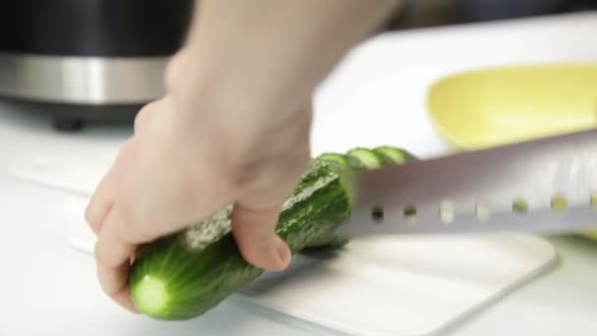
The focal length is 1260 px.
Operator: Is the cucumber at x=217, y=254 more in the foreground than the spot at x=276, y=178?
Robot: nope
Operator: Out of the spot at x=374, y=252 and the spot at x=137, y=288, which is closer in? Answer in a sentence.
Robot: The spot at x=374, y=252 and the spot at x=137, y=288 differ in depth, and the closer of them is the spot at x=137, y=288.
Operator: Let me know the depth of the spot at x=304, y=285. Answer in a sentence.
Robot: Seen from the camera, the spot at x=304, y=285 lies at a depth of 29.4 in.
